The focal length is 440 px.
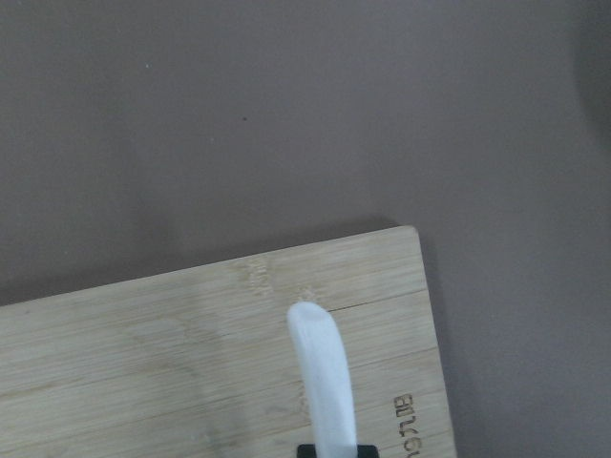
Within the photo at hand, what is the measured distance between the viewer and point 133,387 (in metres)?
0.21

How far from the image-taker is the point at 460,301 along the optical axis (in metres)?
0.25

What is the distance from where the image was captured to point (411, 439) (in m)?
0.23

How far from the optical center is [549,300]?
25.5 cm

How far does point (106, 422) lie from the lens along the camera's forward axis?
8.07 inches

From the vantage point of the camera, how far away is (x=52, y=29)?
0.705 feet

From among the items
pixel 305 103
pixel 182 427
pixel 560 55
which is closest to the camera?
pixel 182 427

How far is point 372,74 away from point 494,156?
82 mm

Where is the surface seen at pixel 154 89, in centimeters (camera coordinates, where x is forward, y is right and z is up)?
(22.2, -7.6, 7.1)

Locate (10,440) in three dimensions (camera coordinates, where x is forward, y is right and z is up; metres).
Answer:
(0.199, -0.133, -0.094)

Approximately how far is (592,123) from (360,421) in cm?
21.5

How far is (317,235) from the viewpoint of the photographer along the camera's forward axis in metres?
0.23

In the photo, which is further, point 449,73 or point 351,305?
point 449,73

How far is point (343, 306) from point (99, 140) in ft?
0.48

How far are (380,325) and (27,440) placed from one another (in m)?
0.17

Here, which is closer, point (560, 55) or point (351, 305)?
point (351, 305)

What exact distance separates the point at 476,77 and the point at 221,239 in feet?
0.55

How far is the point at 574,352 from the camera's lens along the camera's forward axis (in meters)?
0.26

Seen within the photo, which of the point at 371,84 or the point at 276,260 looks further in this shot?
the point at 371,84

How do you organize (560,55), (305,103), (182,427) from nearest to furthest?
1. (182,427)
2. (305,103)
3. (560,55)

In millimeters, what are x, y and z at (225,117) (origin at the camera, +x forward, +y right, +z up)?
(228, -41, 58)

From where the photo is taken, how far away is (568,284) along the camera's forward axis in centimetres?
25.7
